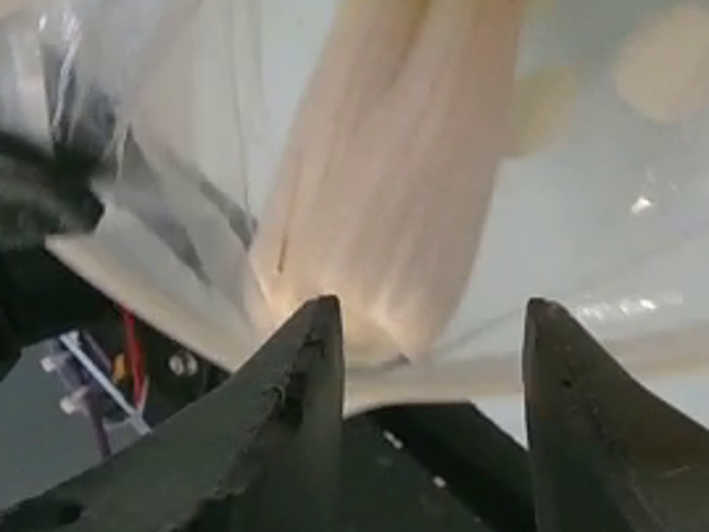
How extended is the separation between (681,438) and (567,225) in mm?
240

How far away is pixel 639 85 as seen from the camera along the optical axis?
0.30 m

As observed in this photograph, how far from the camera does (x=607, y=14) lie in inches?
11.64

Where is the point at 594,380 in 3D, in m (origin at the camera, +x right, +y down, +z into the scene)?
(0.026, 0.012, 0.110)

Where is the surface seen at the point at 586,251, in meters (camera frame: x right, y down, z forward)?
(0.075, -0.005, 0.327)

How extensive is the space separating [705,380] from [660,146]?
79 mm

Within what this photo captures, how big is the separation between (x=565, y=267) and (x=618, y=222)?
1.02 inches

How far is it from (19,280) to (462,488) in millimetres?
239

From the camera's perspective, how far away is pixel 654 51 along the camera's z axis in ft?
0.95

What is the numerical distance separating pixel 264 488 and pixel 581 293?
0.835 feet

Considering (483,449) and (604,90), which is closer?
(604,90)

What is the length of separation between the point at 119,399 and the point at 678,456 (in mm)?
532

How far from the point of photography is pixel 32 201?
15.6cm

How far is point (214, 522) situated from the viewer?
0.08 meters

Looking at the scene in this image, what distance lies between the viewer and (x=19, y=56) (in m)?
0.15

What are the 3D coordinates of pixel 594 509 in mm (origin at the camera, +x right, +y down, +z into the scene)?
(19, 19, 82)

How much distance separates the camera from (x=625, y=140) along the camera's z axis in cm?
30.6

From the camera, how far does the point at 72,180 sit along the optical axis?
158 millimetres

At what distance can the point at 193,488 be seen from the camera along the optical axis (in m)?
0.09
